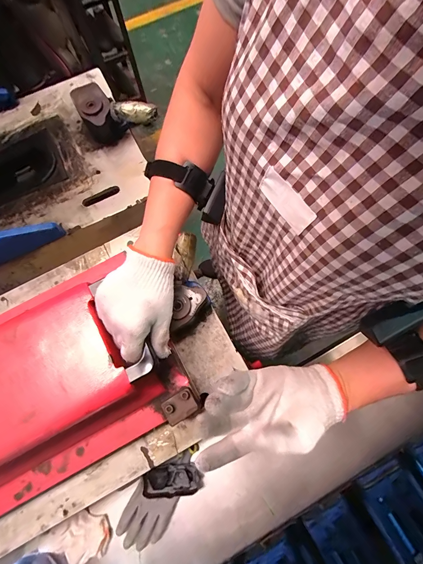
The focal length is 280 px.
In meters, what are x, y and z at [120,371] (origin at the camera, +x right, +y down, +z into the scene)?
(-0.116, 0.115, 0.356)

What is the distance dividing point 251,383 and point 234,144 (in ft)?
0.860

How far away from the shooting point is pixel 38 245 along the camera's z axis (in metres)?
0.554

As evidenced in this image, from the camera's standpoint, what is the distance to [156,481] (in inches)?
22.07

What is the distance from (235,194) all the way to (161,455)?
1.373 ft

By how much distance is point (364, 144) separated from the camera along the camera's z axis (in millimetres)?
183

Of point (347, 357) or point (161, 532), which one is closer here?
point (347, 357)

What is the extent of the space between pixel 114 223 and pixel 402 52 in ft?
1.805

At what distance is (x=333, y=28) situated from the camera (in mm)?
168

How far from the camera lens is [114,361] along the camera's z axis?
357mm

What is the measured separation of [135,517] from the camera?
543 mm

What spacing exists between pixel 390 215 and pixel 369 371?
0.213 meters

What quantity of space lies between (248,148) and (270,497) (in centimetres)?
65.5

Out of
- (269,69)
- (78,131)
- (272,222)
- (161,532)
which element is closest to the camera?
(269,69)

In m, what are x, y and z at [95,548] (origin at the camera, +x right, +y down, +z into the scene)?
(-0.227, 0.520, 0.542)

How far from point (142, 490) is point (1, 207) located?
651 millimetres

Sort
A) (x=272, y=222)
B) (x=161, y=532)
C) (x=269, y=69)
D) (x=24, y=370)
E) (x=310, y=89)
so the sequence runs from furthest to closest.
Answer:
1. (x=161, y=532)
2. (x=24, y=370)
3. (x=272, y=222)
4. (x=269, y=69)
5. (x=310, y=89)

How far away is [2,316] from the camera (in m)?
0.475

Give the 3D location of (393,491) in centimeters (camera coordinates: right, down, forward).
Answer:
(38.1, 43.9, 58.0)

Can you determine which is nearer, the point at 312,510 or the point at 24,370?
the point at 24,370

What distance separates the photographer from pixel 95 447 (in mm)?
412

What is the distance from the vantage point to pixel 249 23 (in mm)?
215
